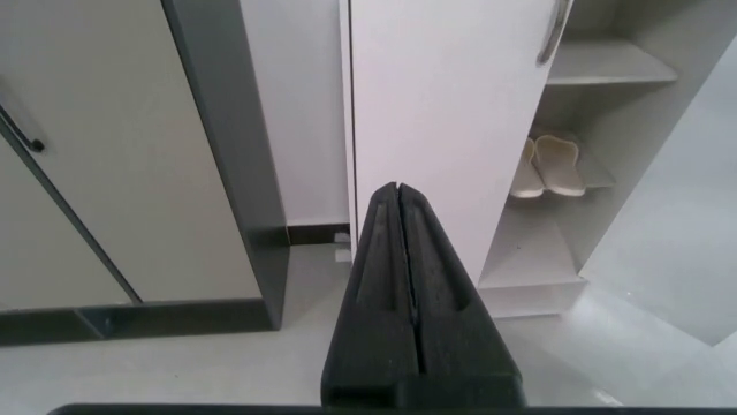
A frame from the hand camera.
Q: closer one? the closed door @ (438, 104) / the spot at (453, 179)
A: the closed door @ (438, 104)
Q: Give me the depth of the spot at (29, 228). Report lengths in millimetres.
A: 600 mm
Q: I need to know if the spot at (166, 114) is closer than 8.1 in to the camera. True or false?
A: false
